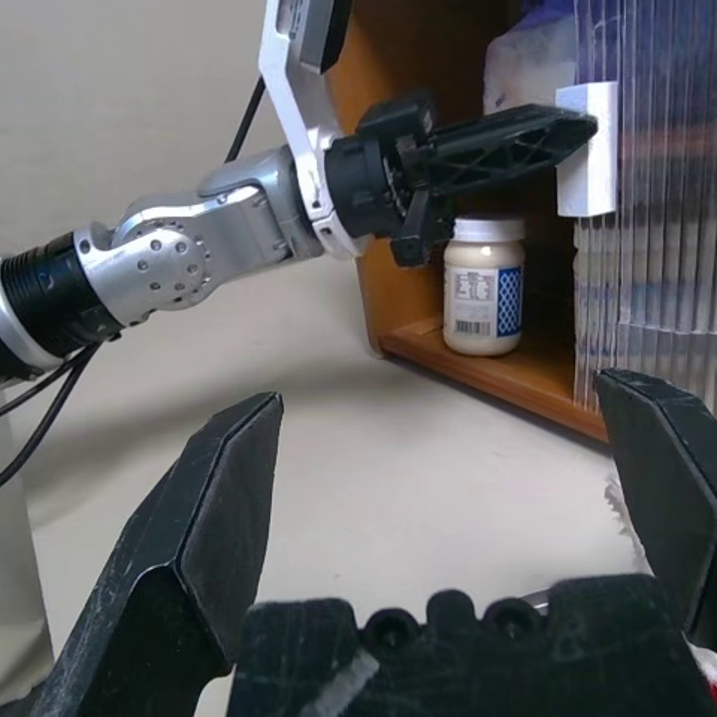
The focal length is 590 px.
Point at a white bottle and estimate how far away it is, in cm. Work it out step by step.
Position in the image: (486, 253)
Endpoints: (484, 218), (484, 354)
Size in the image = 354 - 218 = 136 px
True size: about 8.8 cm
Distance = focal length * true size / size in the image = 590 * 8.8 / 136 = 38.2 cm
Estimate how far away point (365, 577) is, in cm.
24.3
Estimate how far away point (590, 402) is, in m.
0.31
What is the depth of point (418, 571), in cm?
24.4
